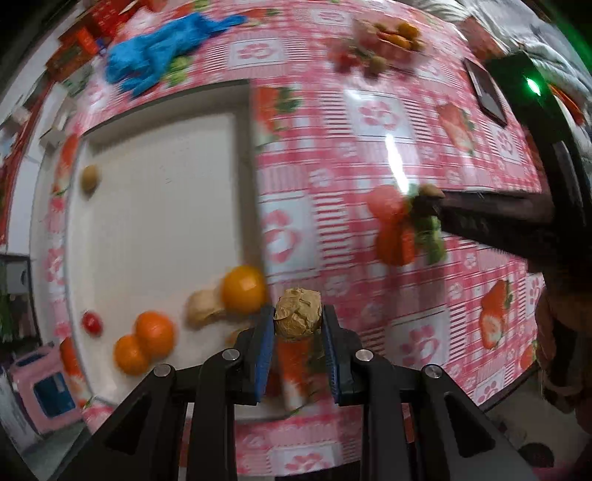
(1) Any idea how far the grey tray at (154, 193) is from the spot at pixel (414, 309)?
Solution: Approx. 10.5 inches.
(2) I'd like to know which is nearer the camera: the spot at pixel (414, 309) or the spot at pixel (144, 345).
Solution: The spot at pixel (144, 345).
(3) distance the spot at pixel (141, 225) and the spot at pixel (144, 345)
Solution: Approx. 4.2 inches.
